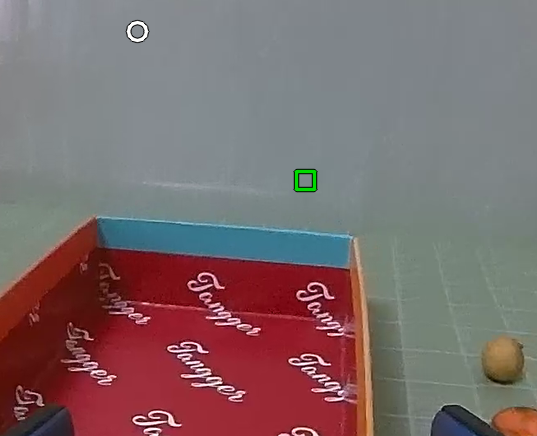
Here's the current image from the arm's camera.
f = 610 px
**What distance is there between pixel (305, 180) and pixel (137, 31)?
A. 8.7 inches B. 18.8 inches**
A

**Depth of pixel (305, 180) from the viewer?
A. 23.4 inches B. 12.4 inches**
A

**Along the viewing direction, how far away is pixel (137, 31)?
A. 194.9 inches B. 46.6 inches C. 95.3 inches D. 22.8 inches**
D

